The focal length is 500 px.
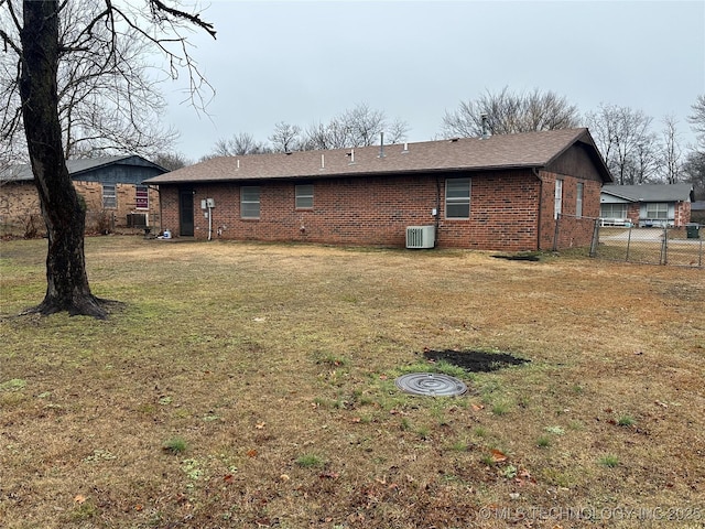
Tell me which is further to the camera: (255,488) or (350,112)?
(350,112)

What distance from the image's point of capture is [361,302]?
733 cm

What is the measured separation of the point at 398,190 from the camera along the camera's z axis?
16.6 metres

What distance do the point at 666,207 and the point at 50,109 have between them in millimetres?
47343

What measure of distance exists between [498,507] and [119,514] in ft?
5.72

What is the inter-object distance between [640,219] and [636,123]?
2251 cm

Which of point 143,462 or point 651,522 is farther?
point 143,462

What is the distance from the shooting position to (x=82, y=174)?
2530 centimetres

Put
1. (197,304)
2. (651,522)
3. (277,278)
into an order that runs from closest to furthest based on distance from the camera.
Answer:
(651,522) → (197,304) → (277,278)

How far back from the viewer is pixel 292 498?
2408 mm

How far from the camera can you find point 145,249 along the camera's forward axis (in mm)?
16609

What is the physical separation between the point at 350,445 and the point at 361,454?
0.42ft

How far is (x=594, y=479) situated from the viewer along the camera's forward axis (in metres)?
2.59

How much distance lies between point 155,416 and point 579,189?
17591 millimetres

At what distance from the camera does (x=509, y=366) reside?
444 cm

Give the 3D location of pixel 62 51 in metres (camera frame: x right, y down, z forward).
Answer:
(-3.38, -2.48, 5.82)

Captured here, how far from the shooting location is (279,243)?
1861 cm

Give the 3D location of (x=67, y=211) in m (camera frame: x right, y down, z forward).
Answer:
(-3.34, -0.63, 5.86)

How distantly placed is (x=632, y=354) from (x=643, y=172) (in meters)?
65.3

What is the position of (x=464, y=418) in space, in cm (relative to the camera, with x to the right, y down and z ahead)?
(75, 102, 333)

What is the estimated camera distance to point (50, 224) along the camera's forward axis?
583cm

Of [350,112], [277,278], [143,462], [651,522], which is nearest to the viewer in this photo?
[651,522]

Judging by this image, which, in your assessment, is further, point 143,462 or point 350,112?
point 350,112
